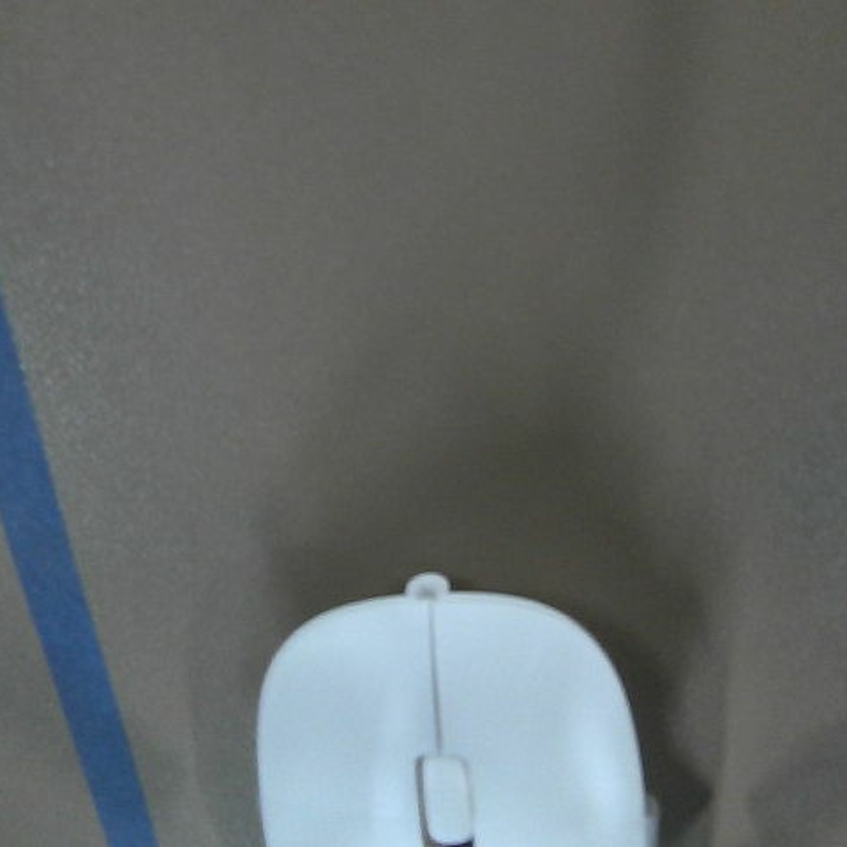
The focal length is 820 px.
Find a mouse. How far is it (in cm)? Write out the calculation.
Position in the image: (436, 715)
Edge pixels: (258, 710), (629, 710)
Size in pixels = 629 - 258 = 371 px
True size ≈ 5.6 cm
Depth = focal length * true size / size in pixels = 820 * 5.6 / 371 = 12.4 cm
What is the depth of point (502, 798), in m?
0.12
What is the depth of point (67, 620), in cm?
14.1
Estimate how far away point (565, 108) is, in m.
0.10
